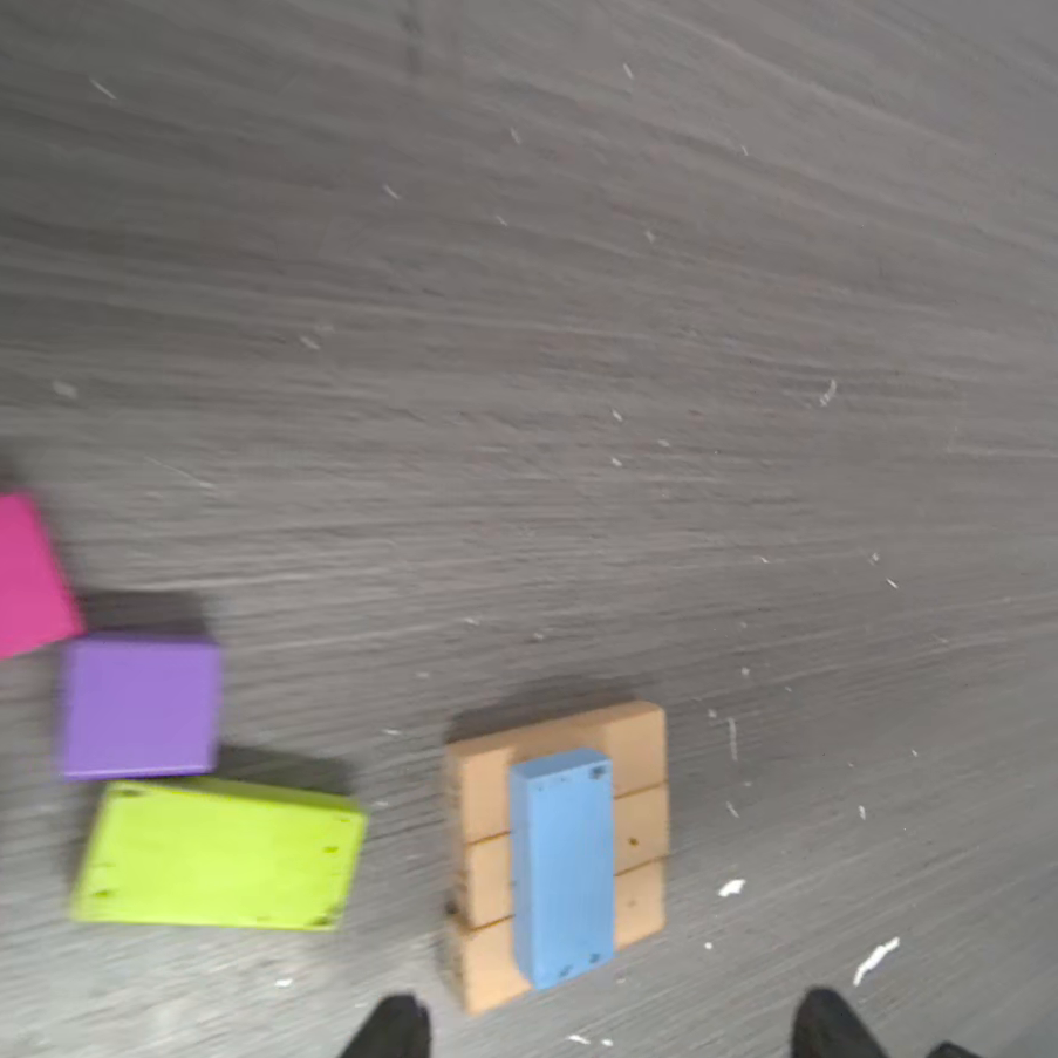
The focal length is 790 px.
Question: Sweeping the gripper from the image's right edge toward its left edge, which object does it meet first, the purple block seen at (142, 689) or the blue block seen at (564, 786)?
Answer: the blue block

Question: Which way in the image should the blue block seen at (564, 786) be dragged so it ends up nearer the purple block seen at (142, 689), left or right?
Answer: left

